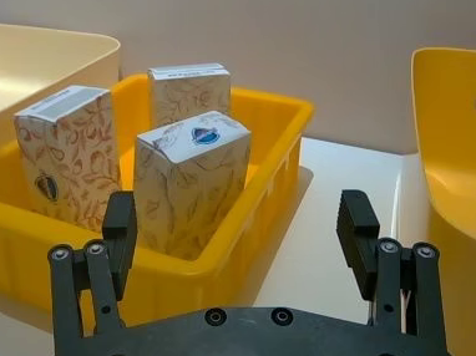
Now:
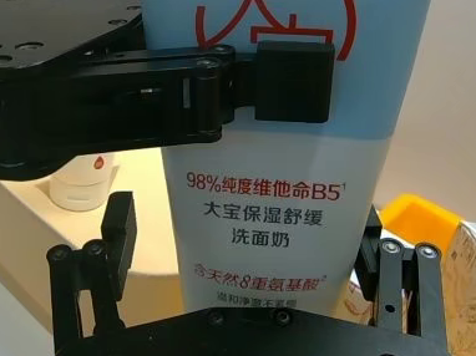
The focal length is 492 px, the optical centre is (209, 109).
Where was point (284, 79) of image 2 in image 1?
moved
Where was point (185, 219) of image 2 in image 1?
out of view
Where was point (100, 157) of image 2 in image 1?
out of view
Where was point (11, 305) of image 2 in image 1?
out of view
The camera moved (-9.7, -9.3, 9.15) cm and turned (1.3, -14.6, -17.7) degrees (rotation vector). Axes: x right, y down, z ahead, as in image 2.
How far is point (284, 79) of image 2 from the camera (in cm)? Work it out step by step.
Match in image 1: it moved, so can't triangulate
Estimated depth ≈ 10.4 cm
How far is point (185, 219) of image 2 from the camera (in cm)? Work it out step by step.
Match in image 1: out of view, so can't triangulate
Estimated depth ≈ 13.9 cm
